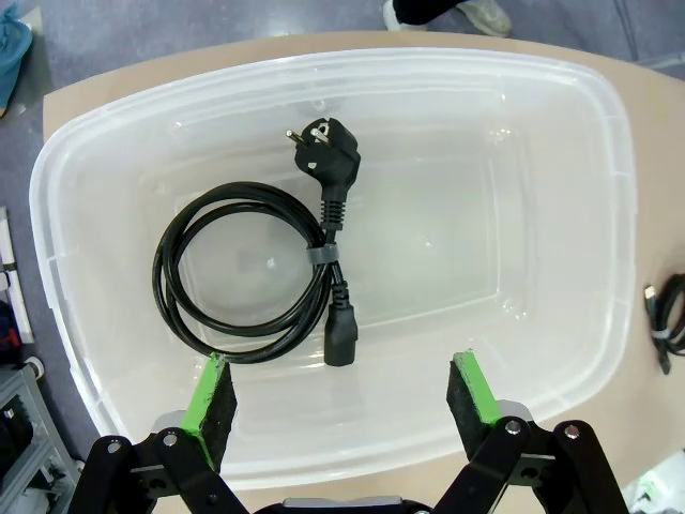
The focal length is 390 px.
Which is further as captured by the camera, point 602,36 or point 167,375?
point 602,36

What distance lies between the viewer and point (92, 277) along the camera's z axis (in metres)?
0.189

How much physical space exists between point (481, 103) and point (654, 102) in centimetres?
27.0

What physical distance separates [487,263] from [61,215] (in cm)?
29.4

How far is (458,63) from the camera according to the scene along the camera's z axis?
166 mm

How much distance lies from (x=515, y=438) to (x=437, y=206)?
0.213 metres

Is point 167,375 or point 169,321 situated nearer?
point 169,321

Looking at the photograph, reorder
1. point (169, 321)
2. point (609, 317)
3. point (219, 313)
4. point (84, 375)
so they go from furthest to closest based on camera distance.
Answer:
1. point (219, 313)
2. point (169, 321)
3. point (609, 317)
4. point (84, 375)

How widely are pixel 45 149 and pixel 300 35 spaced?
192 millimetres

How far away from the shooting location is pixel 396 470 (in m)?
0.345

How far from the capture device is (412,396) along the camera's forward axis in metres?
0.248

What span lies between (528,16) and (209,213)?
1.461 metres

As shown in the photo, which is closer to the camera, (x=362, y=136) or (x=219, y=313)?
(x=362, y=136)

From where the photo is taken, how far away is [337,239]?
0.278 m

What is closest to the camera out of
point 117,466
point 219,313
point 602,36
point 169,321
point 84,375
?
point 117,466

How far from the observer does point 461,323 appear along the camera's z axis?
0.992 ft

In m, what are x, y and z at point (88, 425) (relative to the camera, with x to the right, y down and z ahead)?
(-1.008, 0.641, 1.221)

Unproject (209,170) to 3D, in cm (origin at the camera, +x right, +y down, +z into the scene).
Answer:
(-8.9, -6.3, 24.5)

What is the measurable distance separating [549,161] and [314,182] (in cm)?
16.7

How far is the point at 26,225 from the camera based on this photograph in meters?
1.037

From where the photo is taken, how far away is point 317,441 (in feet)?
0.711

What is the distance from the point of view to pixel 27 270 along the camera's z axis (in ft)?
3.504

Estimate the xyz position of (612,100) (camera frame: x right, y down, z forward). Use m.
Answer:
(0.155, -0.094, 0.169)
